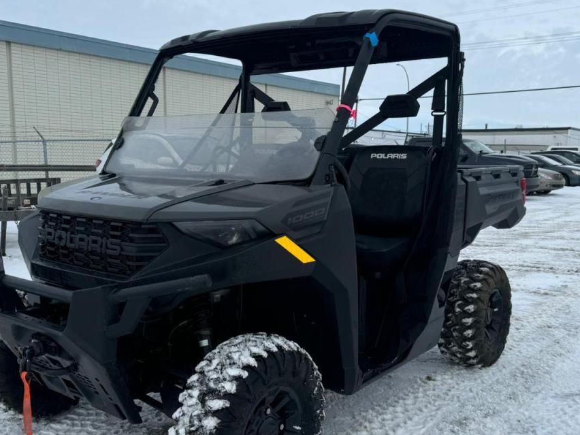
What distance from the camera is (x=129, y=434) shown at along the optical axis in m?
3.29

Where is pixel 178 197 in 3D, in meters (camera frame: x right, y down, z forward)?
(-0.46, -0.08, 2.64)

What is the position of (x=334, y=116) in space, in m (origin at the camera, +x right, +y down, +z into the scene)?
(0.20, -0.46, 2.93)

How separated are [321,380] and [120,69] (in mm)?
19581

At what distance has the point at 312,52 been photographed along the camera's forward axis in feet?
12.5

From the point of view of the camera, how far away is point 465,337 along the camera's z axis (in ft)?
13.7

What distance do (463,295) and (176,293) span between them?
95.4 inches

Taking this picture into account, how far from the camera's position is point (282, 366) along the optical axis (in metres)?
2.56

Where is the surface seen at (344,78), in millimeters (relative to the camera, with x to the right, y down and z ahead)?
(283, -727, 3411)

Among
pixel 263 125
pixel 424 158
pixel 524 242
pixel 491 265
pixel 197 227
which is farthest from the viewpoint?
pixel 524 242

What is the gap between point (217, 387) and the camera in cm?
238

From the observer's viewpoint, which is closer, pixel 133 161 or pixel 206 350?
pixel 206 350

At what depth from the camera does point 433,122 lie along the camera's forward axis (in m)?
3.89

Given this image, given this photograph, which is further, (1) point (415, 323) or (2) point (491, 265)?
(2) point (491, 265)

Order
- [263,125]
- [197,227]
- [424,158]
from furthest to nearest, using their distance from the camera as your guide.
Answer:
1. [424,158]
2. [263,125]
3. [197,227]

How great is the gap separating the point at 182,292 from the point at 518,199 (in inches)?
137

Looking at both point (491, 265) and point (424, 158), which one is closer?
point (424, 158)

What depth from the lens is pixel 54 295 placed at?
97.2 inches

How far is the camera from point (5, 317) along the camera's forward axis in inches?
105

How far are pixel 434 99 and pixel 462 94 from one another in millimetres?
192

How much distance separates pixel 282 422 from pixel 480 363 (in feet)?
6.94

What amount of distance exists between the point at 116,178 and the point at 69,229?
22.7 inches

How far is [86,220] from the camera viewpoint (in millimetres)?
2652
